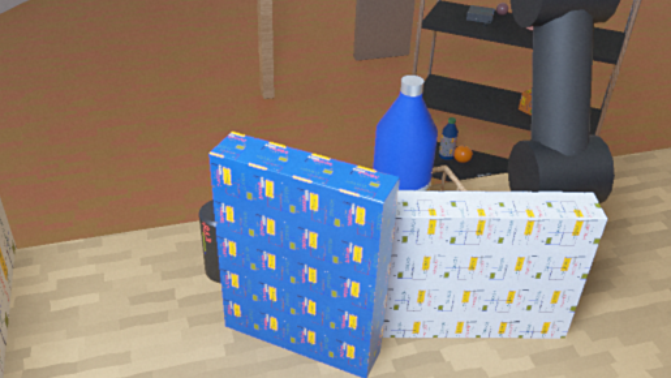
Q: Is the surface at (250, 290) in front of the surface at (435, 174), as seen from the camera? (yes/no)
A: yes
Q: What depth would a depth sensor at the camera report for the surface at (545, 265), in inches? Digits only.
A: 36.0
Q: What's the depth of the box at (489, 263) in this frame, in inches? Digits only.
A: 35.9
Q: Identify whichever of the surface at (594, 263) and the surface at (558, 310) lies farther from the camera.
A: surface at (594, 263)
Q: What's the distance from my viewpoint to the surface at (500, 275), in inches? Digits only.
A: 36.4
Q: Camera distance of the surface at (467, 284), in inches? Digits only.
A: 36.7
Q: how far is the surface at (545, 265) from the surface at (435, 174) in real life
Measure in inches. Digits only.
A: 72.6
